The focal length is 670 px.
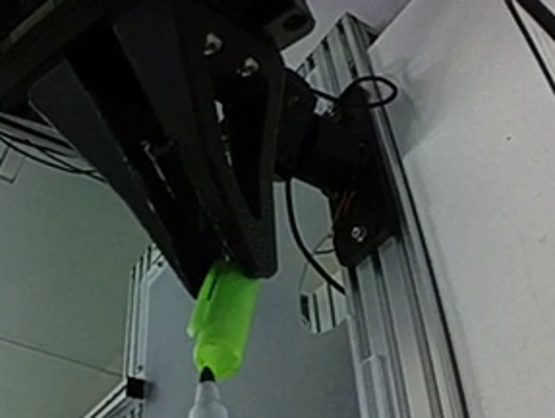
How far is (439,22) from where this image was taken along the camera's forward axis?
625mm

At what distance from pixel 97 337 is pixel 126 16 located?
1.716m

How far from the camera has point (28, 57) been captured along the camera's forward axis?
18.1cm

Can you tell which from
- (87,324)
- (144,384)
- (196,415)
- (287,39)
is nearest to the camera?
(196,415)

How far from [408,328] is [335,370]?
3.64 inches

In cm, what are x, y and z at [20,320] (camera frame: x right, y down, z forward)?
(-69.5, 30.0, 169.5)

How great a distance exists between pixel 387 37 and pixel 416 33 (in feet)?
0.162

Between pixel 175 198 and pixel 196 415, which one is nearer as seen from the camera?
pixel 196 415

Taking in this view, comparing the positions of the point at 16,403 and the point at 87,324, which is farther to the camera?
the point at 16,403

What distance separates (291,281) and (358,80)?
0.217 meters

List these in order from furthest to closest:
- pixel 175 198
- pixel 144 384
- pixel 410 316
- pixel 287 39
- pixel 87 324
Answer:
pixel 87 324
pixel 144 384
pixel 410 316
pixel 287 39
pixel 175 198

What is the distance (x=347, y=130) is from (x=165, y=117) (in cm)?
45.6

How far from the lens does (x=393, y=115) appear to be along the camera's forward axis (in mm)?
641

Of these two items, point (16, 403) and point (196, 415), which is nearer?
point (196, 415)

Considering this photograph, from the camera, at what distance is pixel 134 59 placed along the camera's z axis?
0.172m

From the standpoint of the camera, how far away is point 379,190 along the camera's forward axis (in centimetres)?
58.8

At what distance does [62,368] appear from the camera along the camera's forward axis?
1887 mm

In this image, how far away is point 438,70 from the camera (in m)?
0.603

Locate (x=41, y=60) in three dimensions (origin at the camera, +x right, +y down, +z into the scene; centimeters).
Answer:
(-6.7, -4.3, 17.9)

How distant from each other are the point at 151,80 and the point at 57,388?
2.002 m

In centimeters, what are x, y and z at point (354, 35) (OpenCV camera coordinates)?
(8.7, -19.1, 71.8)

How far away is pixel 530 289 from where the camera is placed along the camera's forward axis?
428mm

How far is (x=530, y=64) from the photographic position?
499 millimetres
